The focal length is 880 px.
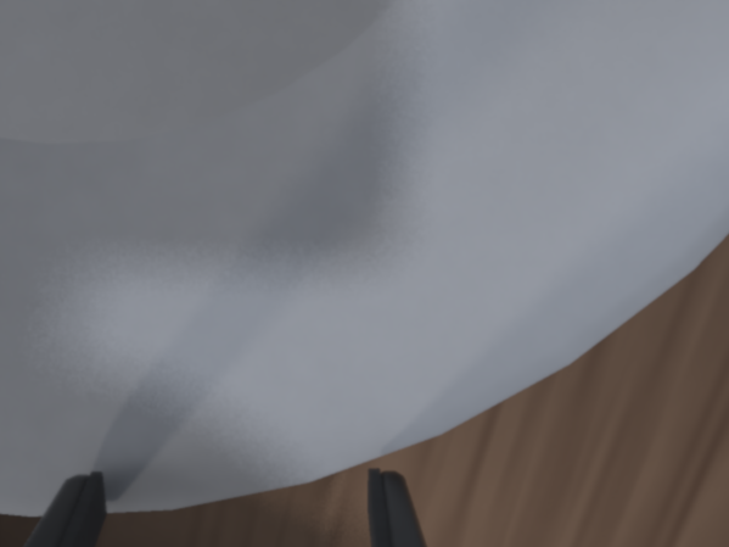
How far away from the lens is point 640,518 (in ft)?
0.480

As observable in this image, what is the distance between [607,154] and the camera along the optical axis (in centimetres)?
10.6

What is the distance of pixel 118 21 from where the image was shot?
0.108 meters

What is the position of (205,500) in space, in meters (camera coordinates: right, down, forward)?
(-0.020, 0.029, 0.112)

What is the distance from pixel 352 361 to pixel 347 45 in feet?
0.131

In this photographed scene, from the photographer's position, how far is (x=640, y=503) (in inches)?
5.72

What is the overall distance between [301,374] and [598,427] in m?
0.053

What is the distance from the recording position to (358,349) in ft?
0.366

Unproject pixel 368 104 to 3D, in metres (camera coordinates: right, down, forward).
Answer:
(0.000, -0.021, 0.112)

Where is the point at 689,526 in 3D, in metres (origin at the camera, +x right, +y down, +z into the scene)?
(0.053, 0.042, 0.148)

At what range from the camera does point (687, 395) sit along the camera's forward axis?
0.139 metres

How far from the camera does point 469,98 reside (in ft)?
0.360

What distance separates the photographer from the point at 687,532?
0.148 m

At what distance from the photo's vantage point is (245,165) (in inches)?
4.46

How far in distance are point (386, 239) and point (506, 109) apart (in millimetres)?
22
